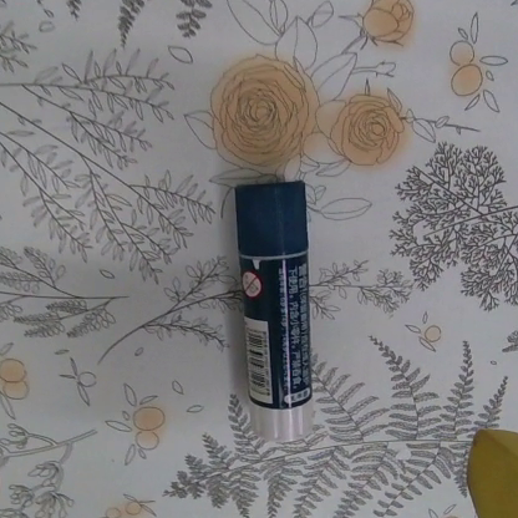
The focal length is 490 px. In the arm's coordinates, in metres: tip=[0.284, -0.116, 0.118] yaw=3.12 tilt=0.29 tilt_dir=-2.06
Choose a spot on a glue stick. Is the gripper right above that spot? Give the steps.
Glue stick: pixel (272, 313)
Going straight down, the gripper lands at: (189, 320)
Offset right in the image ≈ 0.028 m
Offset up in the image ≈ 0.009 m
Image right, in the arm's axes = (cos(yaw), sin(yaw)) = (cos(3.12), sin(3.12)) = (-1.000, 0.022)
Image up, in the arm's axes = (-sin(yaw), cos(yaw)) = (-0.022, -1.000)
Move = offset right × image right + offset up × image up = 0.028 × (-1.000, 0.022) + 0.009 × (-0.022, -1.000) = (-0.028, -0.008) m
Target = tip + move = (0.284, -0.116) + (-0.028, -0.008) = (0.256, -0.124) m
Distance to move = √((-0.028)² + (-0.008)²) = 0.029 m
Lined up (within 0.02 m)? 0.029 ≥ 0.02, so no
